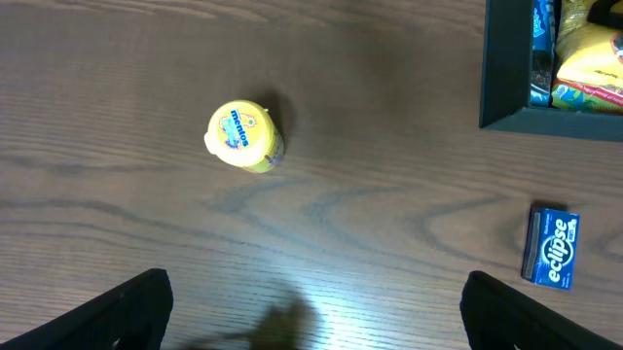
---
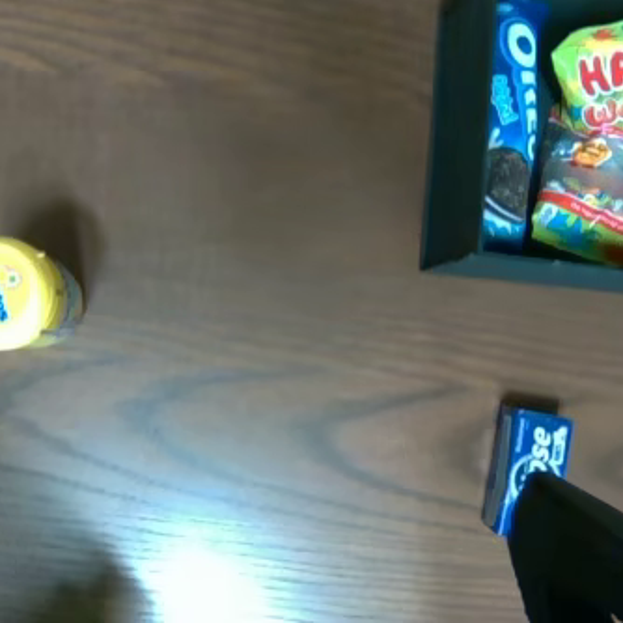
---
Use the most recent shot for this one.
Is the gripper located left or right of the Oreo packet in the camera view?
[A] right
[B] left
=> [B] left
